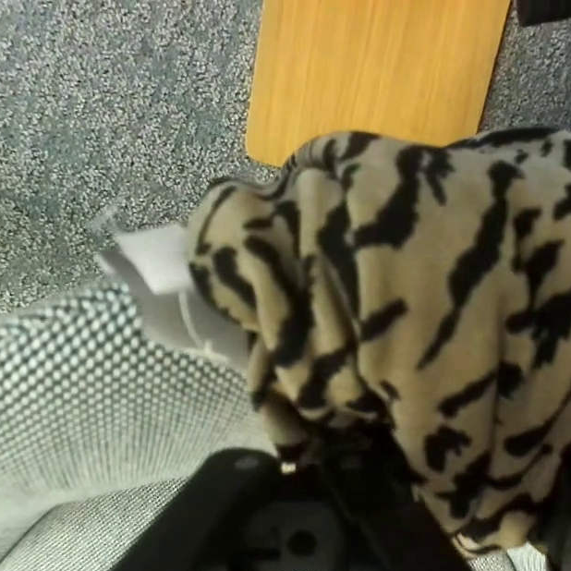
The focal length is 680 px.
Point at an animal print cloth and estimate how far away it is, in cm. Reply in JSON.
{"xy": [476, 278], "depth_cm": 10.6}
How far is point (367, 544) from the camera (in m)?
0.100
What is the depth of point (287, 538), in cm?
10.5
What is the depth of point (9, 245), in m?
0.921
